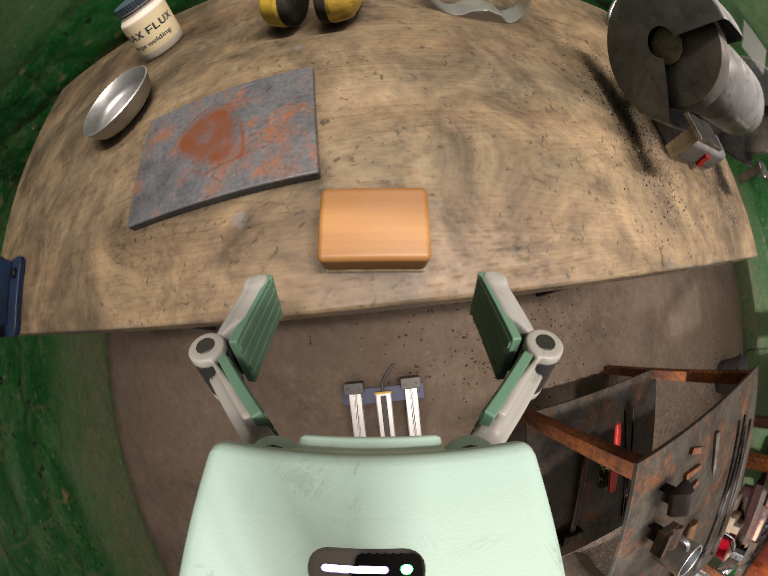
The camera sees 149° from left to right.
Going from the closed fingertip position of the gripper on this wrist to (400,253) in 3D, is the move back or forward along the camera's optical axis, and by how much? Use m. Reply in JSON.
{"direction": "forward", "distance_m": 0.037}

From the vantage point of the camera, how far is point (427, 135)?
22.9 cm

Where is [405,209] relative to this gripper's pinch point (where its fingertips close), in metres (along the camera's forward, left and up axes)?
(0.042, -0.017, 0.052)

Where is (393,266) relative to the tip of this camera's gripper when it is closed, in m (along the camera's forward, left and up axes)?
(0.052, -0.010, 0.017)

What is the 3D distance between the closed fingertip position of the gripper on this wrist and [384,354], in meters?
0.95

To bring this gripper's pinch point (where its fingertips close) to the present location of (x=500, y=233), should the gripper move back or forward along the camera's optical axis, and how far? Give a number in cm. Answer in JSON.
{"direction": "forward", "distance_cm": 7.8}

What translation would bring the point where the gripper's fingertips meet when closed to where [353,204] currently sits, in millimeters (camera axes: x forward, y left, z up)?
(42, 15, 55)

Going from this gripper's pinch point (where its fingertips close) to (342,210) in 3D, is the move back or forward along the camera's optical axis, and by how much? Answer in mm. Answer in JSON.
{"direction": "forward", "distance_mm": 42}

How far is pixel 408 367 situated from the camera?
1050mm

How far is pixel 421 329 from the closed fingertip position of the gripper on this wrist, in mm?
960

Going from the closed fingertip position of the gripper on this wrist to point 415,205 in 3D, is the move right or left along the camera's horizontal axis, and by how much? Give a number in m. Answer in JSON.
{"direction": "right", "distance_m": 0.024}

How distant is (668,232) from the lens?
21.9 cm

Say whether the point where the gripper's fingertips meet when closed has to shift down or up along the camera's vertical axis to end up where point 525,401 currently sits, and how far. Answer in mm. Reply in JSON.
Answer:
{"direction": "down", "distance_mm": 33}

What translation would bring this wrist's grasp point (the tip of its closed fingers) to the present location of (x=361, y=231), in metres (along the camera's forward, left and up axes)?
(0.039, 0.009, 0.037)

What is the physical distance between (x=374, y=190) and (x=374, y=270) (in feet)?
0.18

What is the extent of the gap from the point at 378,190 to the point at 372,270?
0.178 feet

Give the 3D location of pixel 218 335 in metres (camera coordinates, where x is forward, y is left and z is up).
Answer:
(0.095, 0.060, -0.017)

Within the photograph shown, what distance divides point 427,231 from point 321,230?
65 mm

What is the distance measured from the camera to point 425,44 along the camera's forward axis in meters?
0.25

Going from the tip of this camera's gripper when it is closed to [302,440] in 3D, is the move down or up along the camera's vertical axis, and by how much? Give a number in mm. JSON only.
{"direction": "down", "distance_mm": 31}
